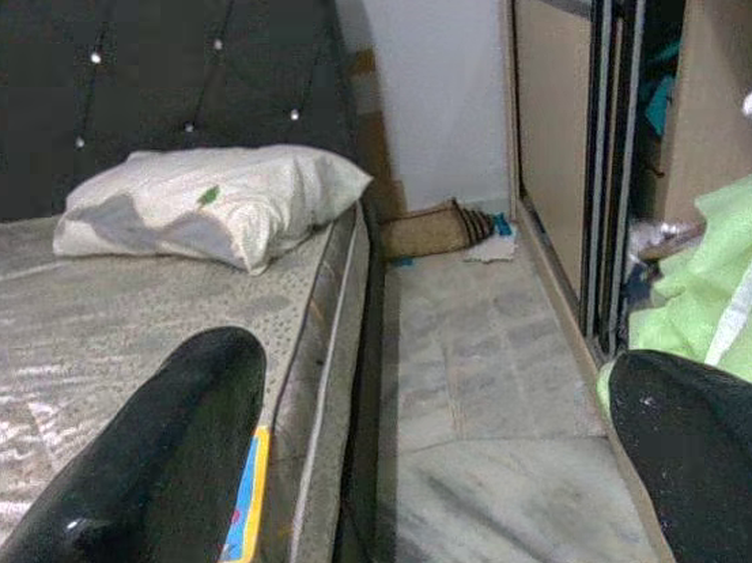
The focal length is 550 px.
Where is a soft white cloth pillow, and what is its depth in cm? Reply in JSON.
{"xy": [238, 207], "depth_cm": 100.5}
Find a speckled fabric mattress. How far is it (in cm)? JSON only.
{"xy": [65, 336], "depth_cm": 94.2}
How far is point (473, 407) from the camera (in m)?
1.222
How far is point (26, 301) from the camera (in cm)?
109.2
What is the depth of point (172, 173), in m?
1.098
